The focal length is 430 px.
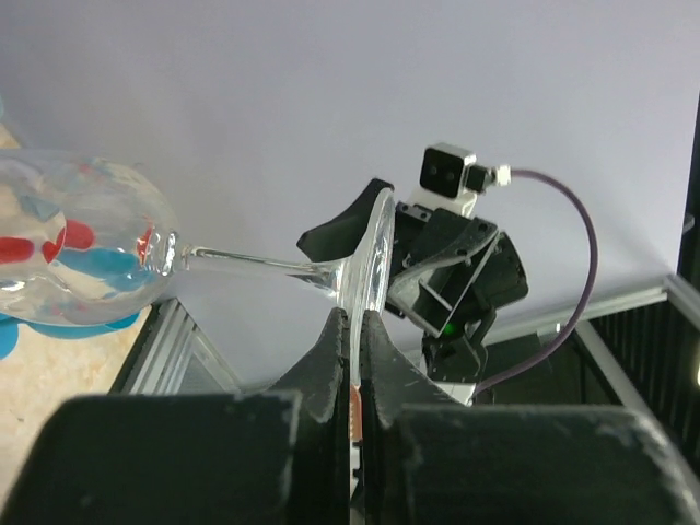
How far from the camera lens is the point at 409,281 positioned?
0.296 metres

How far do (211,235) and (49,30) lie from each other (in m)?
0.354

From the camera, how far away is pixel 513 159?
684 millimetres

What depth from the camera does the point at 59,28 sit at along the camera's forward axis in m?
0.558

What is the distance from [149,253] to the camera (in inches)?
5.98

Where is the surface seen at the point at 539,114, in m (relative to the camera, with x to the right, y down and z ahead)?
(0.280, -0.226, 0.646)

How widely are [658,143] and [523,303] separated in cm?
36.1

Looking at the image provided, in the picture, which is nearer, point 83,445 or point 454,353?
point 83,445

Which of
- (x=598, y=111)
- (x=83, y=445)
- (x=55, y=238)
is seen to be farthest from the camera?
(x=598, y=111)

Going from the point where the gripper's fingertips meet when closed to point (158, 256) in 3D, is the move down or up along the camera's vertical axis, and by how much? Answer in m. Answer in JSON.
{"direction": "up", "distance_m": 0.022}

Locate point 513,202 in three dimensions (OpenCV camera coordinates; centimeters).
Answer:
(27.2, -10.4, 73.4)

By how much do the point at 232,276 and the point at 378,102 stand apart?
412 millimetres

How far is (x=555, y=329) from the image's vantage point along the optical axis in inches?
34.37

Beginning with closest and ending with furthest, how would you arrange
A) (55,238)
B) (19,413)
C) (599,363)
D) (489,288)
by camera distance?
1. (55,238)
2. (489,288)
3. (19,413)
4. (599,363)

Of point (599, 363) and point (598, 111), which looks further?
point (599, 363)

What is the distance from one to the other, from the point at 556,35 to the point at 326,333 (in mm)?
643

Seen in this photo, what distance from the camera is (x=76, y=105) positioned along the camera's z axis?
61.2 centimetres

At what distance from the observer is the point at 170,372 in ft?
2.448

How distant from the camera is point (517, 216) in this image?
750 millimetres

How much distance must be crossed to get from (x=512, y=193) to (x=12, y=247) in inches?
27.84

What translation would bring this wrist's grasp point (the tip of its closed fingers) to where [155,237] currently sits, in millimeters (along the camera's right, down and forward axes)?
(-73, -28, 5)

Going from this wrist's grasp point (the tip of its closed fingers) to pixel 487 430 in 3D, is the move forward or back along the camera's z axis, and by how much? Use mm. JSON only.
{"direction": "back", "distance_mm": 117}

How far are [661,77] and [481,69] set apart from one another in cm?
27.2

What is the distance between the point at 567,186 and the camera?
71.5 centimetres

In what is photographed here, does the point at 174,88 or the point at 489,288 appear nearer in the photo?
the point at 489,288

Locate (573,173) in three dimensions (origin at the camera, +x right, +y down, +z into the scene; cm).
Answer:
(36.1, -14.9, 70.3)

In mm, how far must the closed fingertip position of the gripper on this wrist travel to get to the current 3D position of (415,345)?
796
